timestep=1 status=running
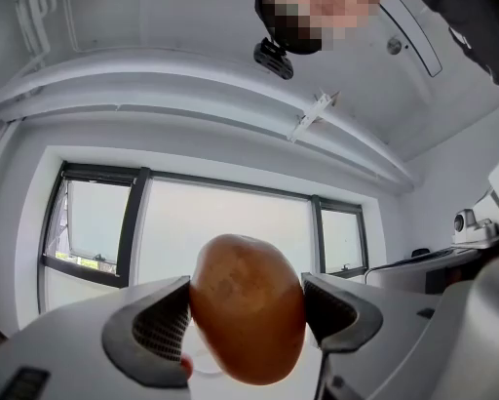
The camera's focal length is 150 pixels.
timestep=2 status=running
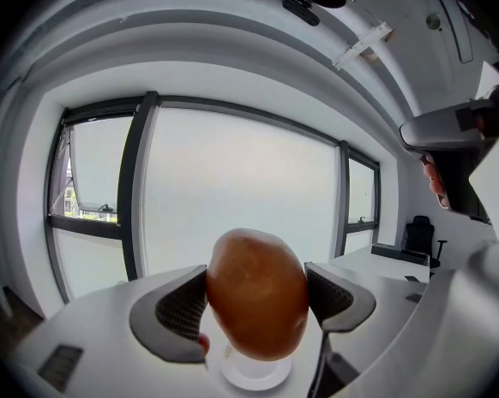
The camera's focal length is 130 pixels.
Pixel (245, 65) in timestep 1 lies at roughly 24.5 inches from the camera.
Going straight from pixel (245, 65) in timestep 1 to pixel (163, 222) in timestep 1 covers 45.5 inches.
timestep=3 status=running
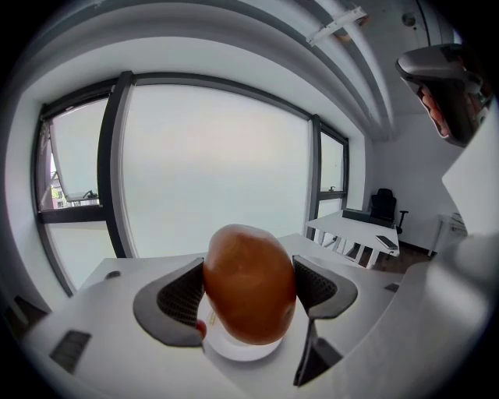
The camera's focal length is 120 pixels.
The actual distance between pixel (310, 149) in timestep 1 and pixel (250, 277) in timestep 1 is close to 50.4 inches.
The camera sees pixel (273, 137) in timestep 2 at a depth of 35.4 inches.
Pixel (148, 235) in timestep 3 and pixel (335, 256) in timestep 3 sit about 39.4 inches from each other.
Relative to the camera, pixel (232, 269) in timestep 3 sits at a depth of 2.8 inches.
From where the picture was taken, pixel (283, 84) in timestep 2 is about 21.5 inches away.
